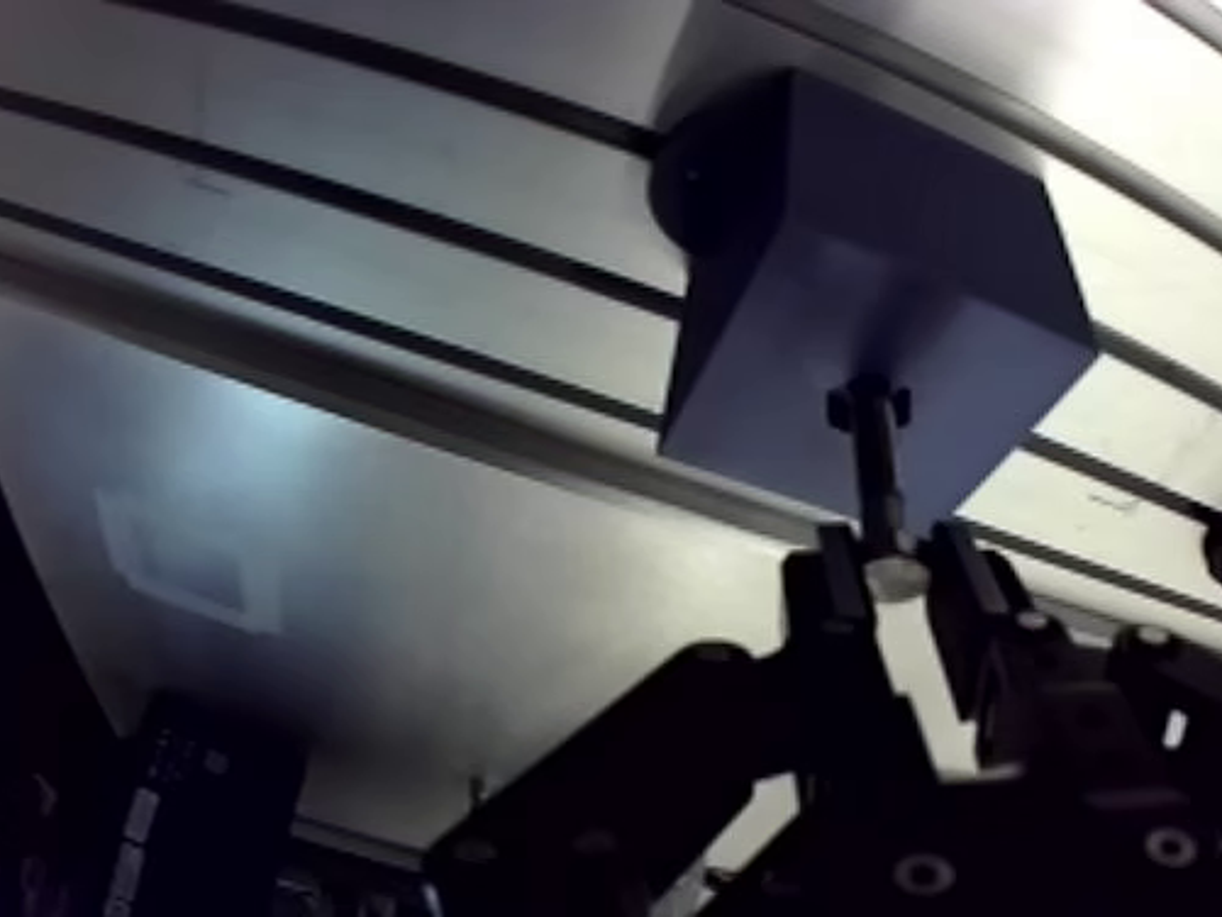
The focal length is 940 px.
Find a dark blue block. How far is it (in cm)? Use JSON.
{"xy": [871, 240], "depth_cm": 17.6}
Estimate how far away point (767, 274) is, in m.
0.179
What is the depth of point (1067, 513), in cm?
33.3
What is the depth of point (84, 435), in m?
0.328
